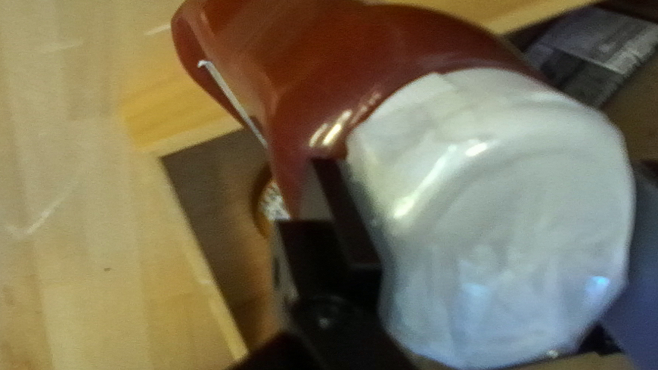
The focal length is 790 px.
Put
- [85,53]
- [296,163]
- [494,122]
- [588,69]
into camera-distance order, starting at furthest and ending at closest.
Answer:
[588,69] → [85,53] → [296,163] → [494,122]

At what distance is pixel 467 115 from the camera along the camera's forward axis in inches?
5.70

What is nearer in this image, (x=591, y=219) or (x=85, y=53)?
(x=591, y=219)

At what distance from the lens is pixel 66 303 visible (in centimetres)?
42.1

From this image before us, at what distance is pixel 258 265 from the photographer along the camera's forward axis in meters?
0.447

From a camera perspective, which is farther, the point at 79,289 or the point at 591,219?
the point at 79,289

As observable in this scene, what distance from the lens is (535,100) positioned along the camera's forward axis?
145 millimetres

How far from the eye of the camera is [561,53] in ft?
1.384

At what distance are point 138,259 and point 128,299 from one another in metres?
0.025

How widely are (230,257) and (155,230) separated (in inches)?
1.76

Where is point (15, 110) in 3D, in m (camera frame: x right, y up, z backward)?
(-0.153, 0.037, -0.370)

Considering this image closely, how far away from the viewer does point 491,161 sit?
0.141 meters

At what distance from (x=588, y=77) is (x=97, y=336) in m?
0.285

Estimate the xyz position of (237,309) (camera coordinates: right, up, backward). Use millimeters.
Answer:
(-52, -70, -445)

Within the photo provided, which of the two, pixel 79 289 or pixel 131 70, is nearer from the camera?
pixel 131 70

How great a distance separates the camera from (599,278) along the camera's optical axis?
156mm

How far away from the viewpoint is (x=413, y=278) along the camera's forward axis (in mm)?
144

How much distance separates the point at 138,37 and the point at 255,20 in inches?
7.86

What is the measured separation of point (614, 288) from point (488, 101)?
0.045m

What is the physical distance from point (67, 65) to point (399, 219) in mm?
275

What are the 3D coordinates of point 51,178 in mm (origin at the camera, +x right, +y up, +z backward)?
(-142, 4, -390)

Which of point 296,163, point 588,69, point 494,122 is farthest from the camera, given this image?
point 588,69

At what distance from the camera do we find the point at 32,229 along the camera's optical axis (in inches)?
15.62
